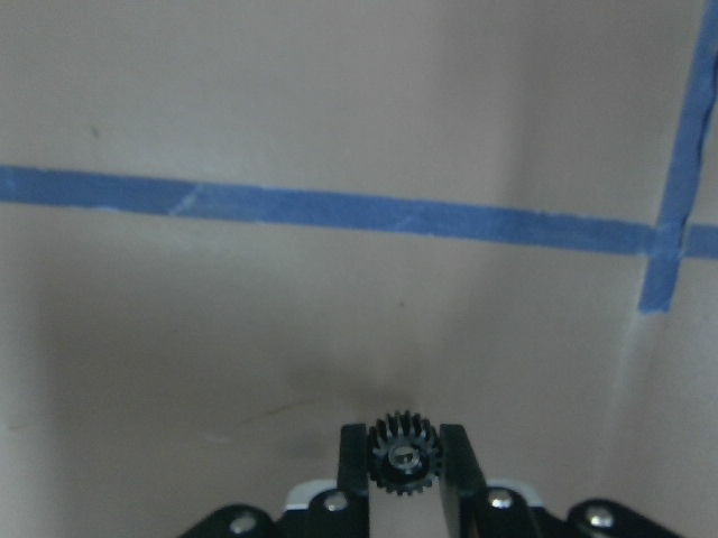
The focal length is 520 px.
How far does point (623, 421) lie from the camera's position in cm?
19.8

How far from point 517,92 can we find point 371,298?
3.33 inches

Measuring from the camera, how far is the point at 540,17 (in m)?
0.17

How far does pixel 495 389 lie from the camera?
0.19 meters

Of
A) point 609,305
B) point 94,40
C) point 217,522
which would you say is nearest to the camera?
point 217,522

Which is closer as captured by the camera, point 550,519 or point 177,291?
point 550,519

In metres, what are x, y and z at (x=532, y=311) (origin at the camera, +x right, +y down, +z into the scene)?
(0.061, 0.014, 0.186)

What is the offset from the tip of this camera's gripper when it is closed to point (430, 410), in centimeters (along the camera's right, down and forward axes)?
(1.3, -0.5, 3.4)

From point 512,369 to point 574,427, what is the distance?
36mm

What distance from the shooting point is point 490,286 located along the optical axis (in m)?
0.18

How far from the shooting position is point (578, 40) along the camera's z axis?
169 millimetres

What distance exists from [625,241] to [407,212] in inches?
3.06

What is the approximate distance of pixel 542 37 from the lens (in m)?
0.17

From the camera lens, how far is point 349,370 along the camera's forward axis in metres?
0.19

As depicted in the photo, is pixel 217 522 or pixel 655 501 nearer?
pixel 217 522

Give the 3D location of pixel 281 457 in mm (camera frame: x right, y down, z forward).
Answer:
(-31, 71, 197)

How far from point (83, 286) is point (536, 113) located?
0.17m

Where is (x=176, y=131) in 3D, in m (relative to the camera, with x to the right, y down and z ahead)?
(-0.062, -0.046, 0.173)

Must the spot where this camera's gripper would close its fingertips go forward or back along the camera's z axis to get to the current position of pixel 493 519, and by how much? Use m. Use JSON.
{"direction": "back", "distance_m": 0.054}

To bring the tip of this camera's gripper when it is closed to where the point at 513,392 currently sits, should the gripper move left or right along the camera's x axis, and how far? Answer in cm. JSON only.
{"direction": "right", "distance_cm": 4.4}

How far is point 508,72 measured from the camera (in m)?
0.17

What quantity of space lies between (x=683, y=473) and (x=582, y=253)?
0.336ft

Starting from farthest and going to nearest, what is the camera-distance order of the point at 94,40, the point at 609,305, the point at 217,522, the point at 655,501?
1. the point at 655,501
2. the point at 609,305
3. the point at 94,40
4. the point at 217,522

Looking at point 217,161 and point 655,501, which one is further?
point 655,501

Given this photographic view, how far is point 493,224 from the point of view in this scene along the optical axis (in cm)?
17.9

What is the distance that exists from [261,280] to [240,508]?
8.7 cm

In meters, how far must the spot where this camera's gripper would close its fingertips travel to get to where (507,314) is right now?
0.06
